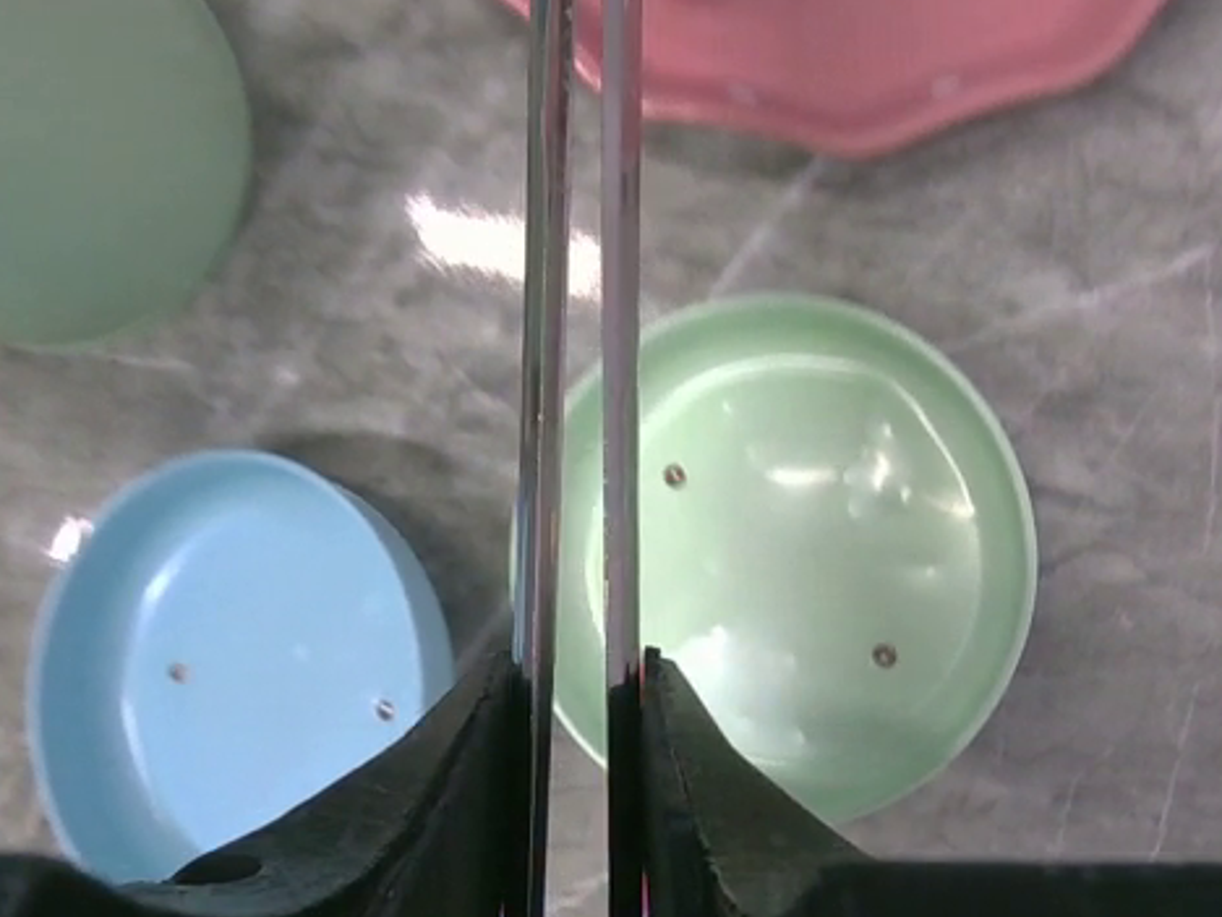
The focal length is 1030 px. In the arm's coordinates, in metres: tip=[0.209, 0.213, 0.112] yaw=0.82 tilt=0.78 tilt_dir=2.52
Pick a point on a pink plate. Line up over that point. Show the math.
Pink plate: at (839, 43)
Where the gripper would land: (646, 589)
Gap right in the image: about 0.043 m
Gap up in the image: about 0.124 m
Image right, in the arm's axes = (cos(yaw), sin(yaw)) = (cos(0.82), sin(0.82)) = (0.682, 0.731)
Image up, in the arm's axes = (-sin(yaw), cos(yaw)) = (-0.731, 0.682)
Move = gap right * image right + gap up * image up = 0.043 * (0.682, 0.731) + 0.124 * (-0.731, 0.682) = (-0.061, 0.116) m
New position = tip + move = (0.209, 0.213) + (-0.061, 0.116) = (0.148, 0.329) m
Length of the move = sqrt((-0.061)^2 + 0.116^2) = 0.131 m
Lined up to begin with (within 0.02 m)? 0.131 >= 0.02, so no
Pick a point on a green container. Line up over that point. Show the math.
Green container: at (839, 552)
Where the gripper would land: (646, 589)
Gap right in the image: about 0.045 m
Gap up in the image: about 0.009 m
Image right, in the arm's axes = (cos(yaw), sin(yaw)) = (cos(0.82), sin(0.82)) = (0.682, 0.731)
Image up, in the arm's axes = (-sin(yaw), cos(yaw)) = (-0.731, 0.682)
Move = gap right * image right + gap up * image up = 0.045 * (0.682, 0.731) + 0.009 * (-0.731, 0.682) = (0.024, 0.039) m
New position = tip + move = (0.209, 0.213) + (0.024, 0.039) = (0.233, 0.252) m
Length of the move = sqrt(0.024^2 + 0.039^2) = 0.046 m
Lined up to begin with (within 0.02 m)? 0.046 >= 0.02, so no
